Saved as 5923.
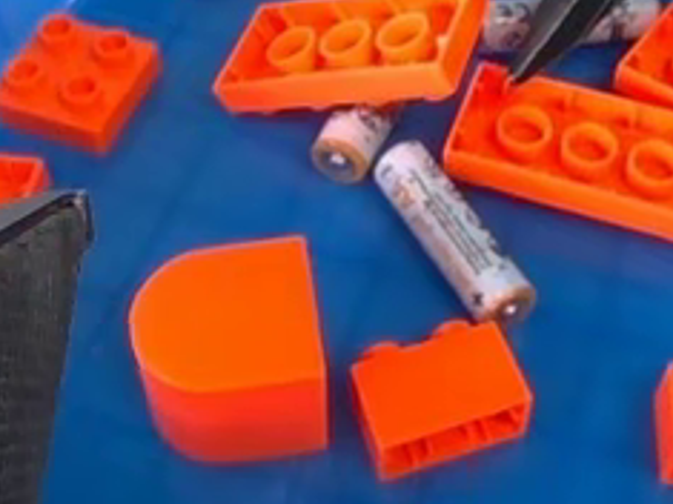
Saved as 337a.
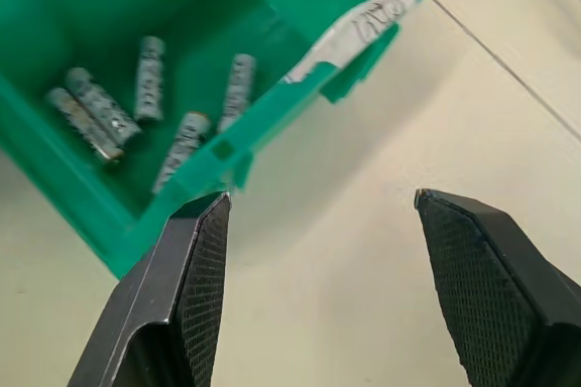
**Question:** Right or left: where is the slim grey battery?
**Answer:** left

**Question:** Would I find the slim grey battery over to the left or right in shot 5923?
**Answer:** right

